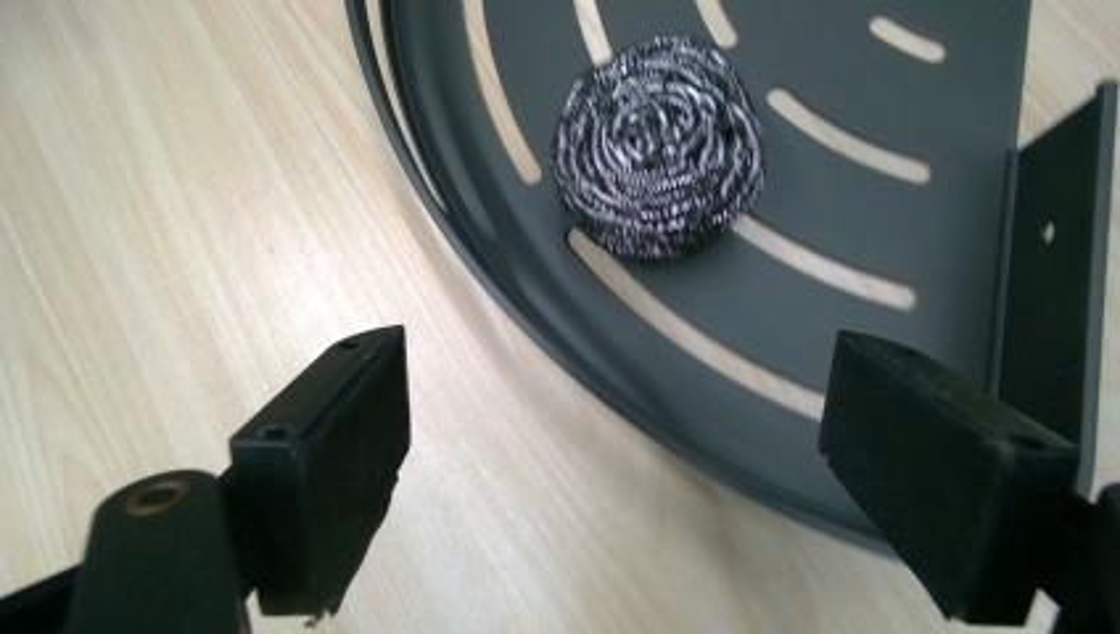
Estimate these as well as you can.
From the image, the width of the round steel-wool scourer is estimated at 5.6 cm.
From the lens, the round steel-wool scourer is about 15.1 cm away.
